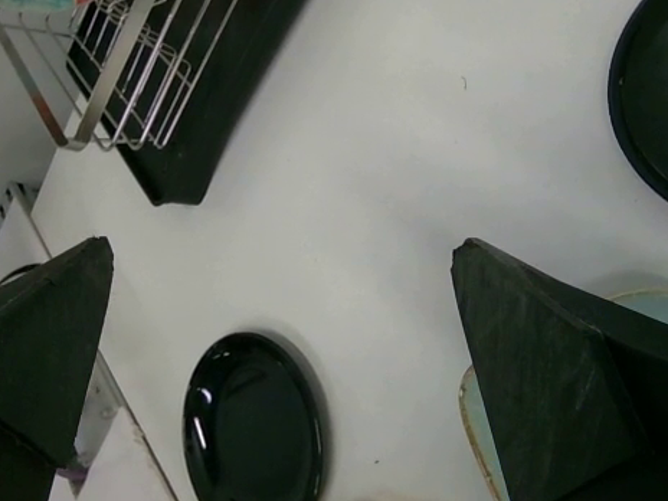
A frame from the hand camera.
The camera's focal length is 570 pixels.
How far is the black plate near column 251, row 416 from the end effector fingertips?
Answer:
33.0 centimetres
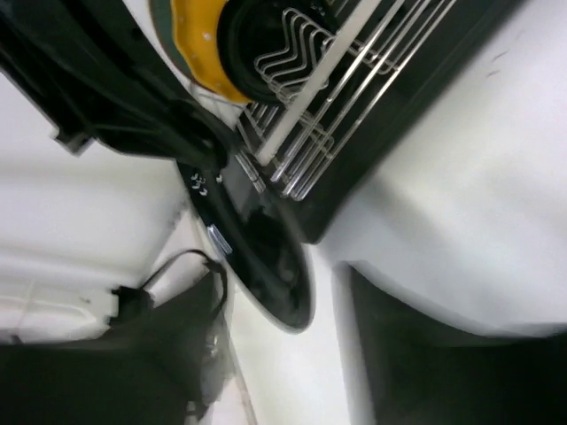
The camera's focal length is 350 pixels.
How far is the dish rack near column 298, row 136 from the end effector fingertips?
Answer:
30.9 centimetres
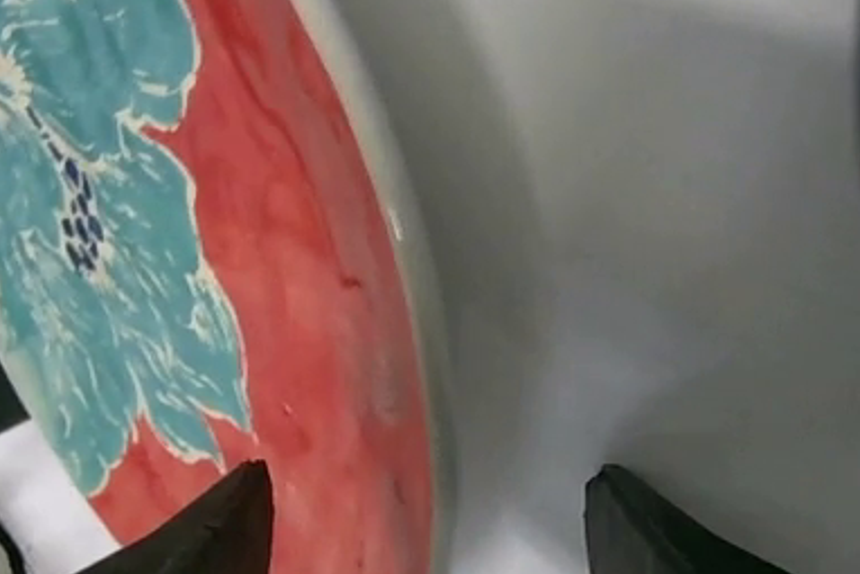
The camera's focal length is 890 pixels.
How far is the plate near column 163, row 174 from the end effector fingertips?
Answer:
9.7 centimetres
